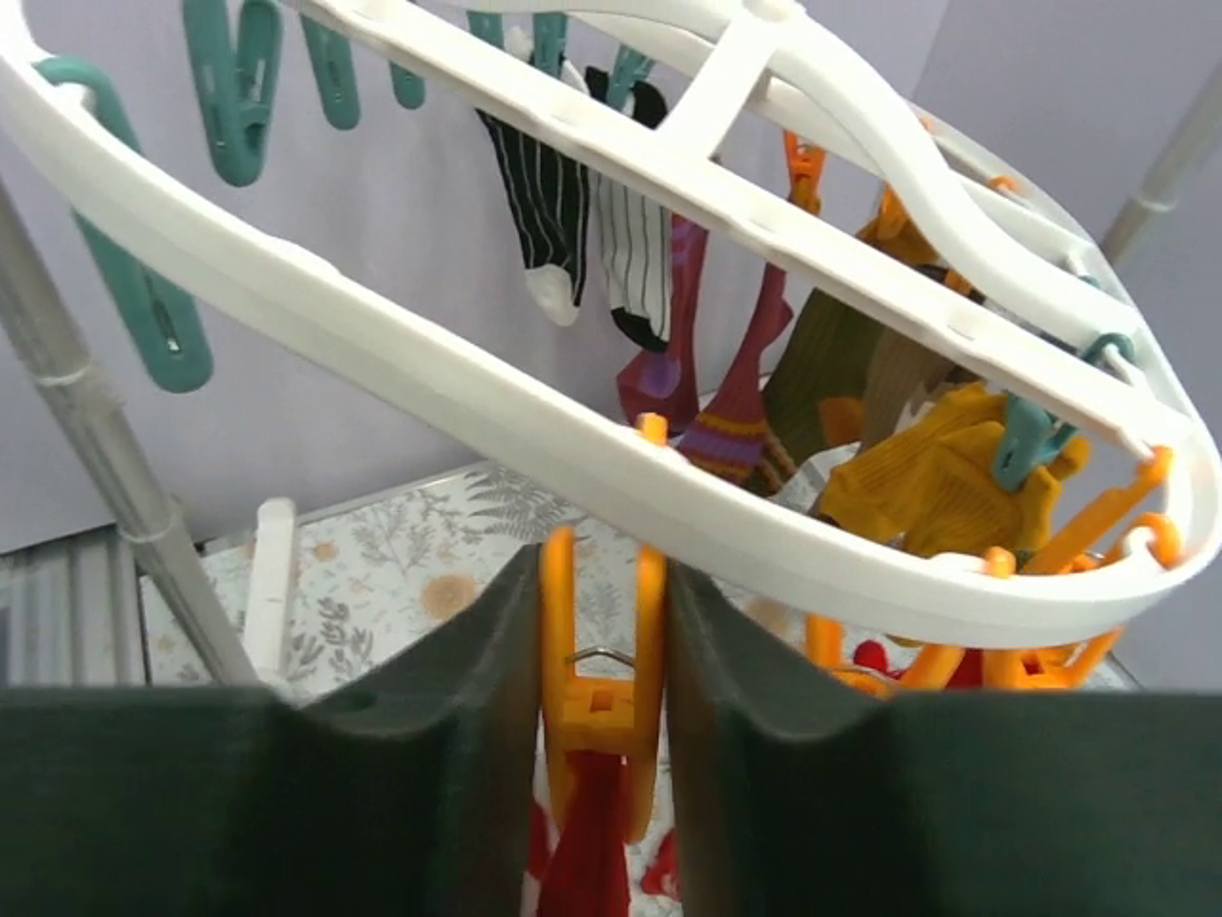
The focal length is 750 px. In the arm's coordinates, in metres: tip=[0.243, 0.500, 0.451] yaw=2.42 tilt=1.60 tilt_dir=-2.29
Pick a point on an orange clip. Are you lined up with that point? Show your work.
Orange clip: at (592, 715)
Going straight down, the gripper lands at: (604, 563)
Gap right in the picture ≈ -0.002 m
Gap up in the picture ≈ -0.034 m
Picture right, in the arm's axes = (cos(yaw), sin(yaw)) = (cos(2.42), sin(2.42)) = (-0.751, 0.661)
Picture up, in the arm's axes = (-sin(yaw), cos(yaw)) = (-0.661, -0.751)
Move = gap right * picture right + gap up * picture up = -0.002 * (-0.751, 0.661) + (-0.034) * (-0.661, -0.751) = (0.024, 0.024) m
Goal = tip + move = (0.243, 0.500) + (0.024, 0.024) = (0.267, 0.524) m
Distance to move = sqrt(0.024^2 + 0.024^2) = 0.034 m
Lined up (within 0.02 m)? 0.034 >= 0.02, so no
